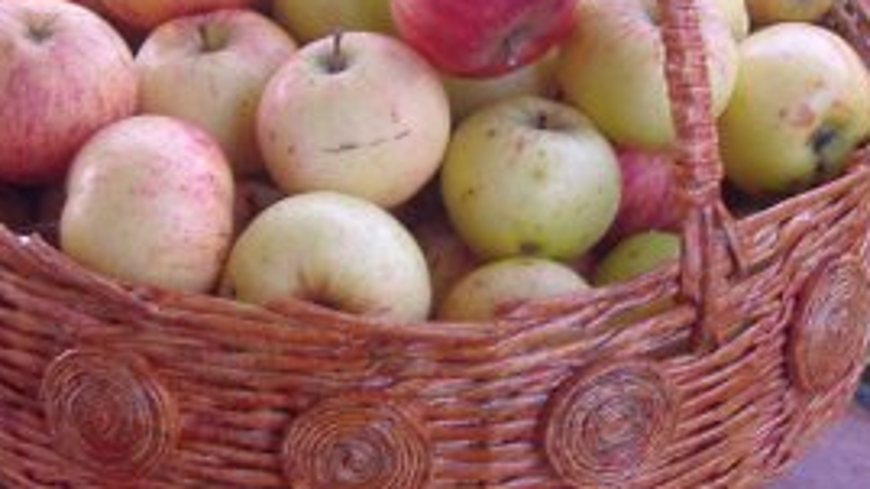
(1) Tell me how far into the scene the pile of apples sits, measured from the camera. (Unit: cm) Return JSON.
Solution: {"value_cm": 95.1}
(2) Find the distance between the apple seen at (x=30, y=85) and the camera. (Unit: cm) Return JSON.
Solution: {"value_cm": 93.7}
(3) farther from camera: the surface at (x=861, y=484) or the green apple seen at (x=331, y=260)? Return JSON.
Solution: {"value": "surface at (x=861, y=484)"}
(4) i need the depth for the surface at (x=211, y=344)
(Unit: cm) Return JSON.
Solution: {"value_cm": 85.4}
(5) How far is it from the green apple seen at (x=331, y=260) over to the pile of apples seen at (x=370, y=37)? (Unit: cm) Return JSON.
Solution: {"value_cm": 9.5}
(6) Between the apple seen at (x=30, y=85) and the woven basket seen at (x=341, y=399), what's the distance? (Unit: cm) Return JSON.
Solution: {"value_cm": 16.4}
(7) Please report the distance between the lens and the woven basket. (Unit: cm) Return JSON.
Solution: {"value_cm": 84.9}
